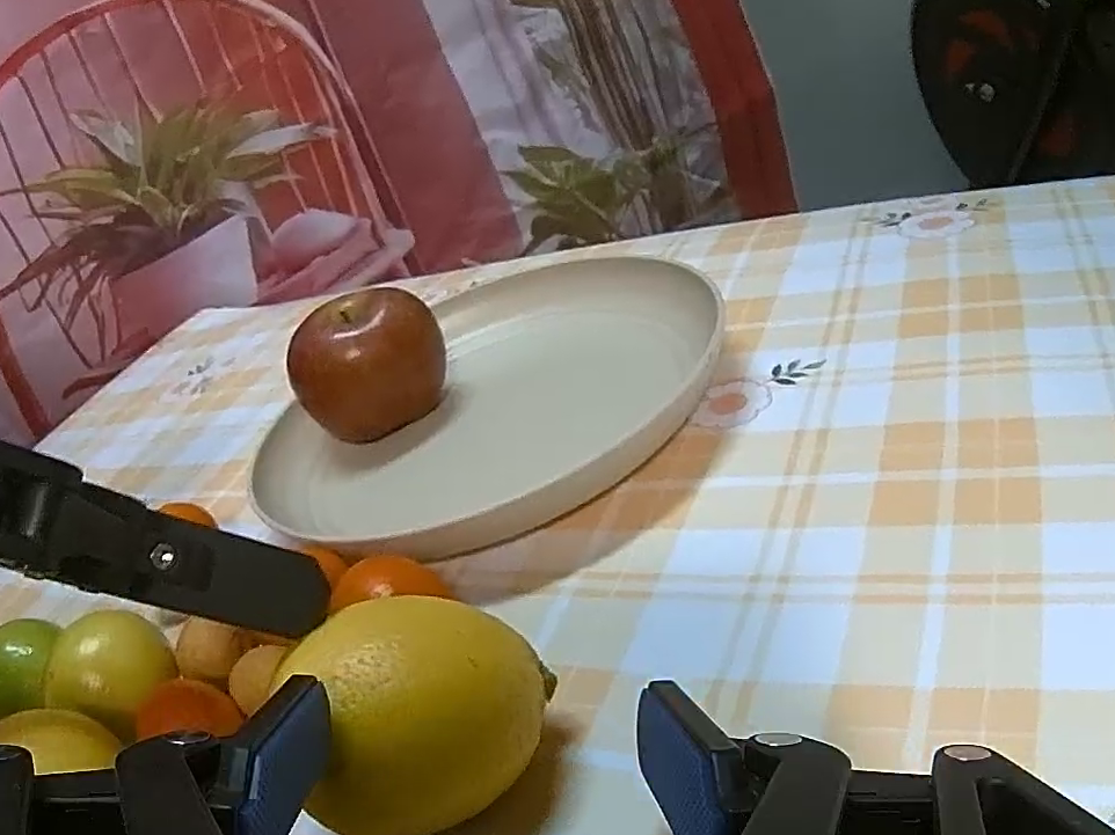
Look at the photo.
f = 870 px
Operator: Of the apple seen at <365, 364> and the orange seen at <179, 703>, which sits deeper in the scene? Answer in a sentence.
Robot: Of the apple seen at <365, 364> and the orange seen at <179, 703>, the more remote from the camera is the apple.
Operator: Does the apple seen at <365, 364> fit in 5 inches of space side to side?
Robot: Yes.
